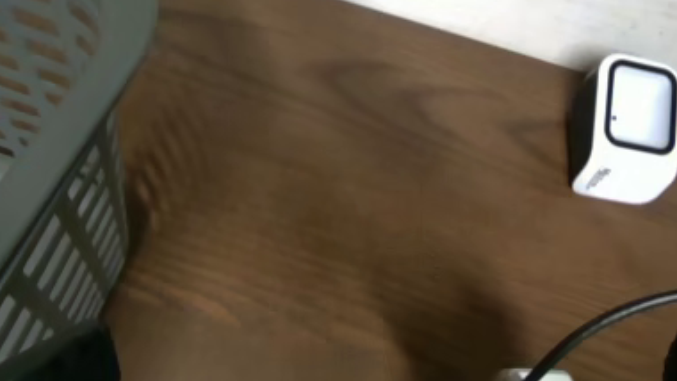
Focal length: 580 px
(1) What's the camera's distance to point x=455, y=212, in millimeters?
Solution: About 527 mm.
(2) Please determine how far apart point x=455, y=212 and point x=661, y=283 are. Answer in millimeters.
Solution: About 207 mm.
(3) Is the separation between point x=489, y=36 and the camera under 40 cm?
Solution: No.
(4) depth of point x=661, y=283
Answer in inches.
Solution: About 20.6 in.
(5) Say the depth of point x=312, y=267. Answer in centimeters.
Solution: About 49.0 cm.
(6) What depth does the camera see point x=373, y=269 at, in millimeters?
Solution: About 495 mm.
